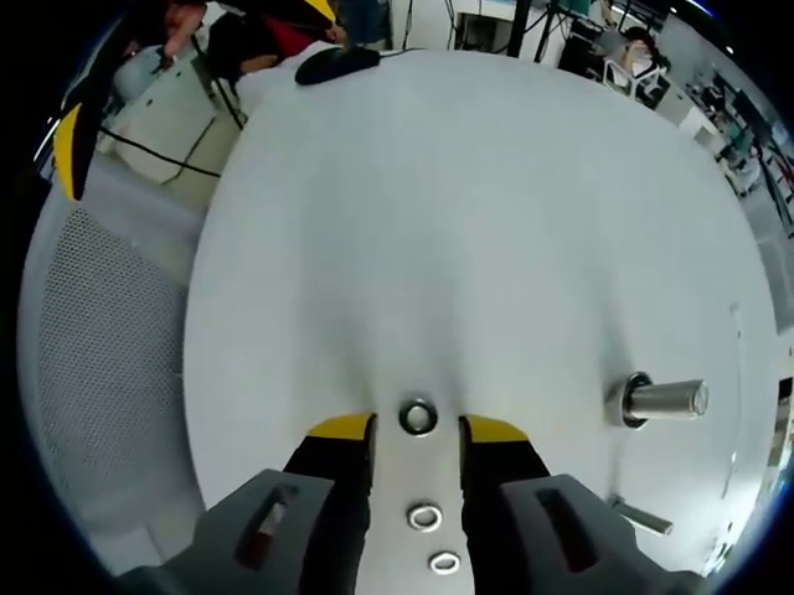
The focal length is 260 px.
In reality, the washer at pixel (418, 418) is 2 centimeters wide.
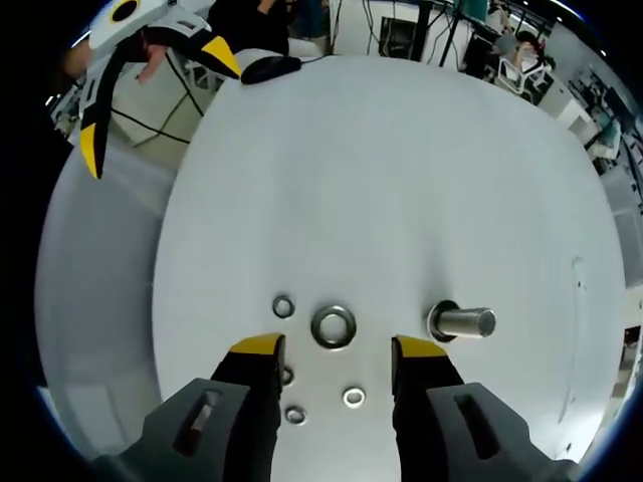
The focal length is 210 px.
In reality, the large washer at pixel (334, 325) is 4 centimeters wide.
